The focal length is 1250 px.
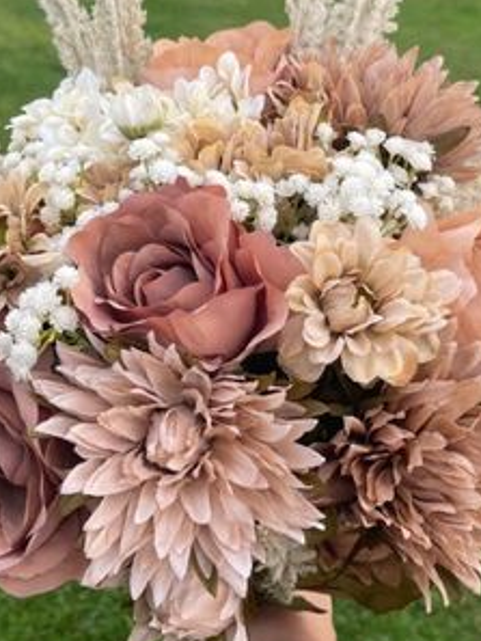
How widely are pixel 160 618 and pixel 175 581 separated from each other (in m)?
0.07

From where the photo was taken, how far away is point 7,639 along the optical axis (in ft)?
11.4

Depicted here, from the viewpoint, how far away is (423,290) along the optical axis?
3.70 ft

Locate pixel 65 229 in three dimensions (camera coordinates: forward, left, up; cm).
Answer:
(125, 18, 9)

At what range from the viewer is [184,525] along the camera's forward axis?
109cm

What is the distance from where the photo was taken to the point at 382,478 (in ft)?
3.91

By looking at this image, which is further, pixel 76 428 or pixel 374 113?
pixel 374 113

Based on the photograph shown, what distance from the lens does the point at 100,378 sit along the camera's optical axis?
1116 millimetres

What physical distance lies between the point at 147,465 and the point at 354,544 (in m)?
0.27

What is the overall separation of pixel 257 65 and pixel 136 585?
636 mm

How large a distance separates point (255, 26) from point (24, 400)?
24.5 inches

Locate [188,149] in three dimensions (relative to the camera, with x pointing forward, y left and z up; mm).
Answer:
(1257, 52, 172)

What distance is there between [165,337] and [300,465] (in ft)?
0.55

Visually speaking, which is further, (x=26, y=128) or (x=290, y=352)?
(x=26, y=128)

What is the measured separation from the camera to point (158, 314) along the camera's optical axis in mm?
1117

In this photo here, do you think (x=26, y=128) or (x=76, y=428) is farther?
(x=26, y=128)

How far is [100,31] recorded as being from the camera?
4.81 feet

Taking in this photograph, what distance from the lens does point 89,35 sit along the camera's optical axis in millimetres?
1471

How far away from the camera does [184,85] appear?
4.36ft

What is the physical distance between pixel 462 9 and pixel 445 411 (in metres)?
11.5

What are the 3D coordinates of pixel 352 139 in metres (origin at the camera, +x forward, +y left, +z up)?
(1.31, -0.12, 0.19)
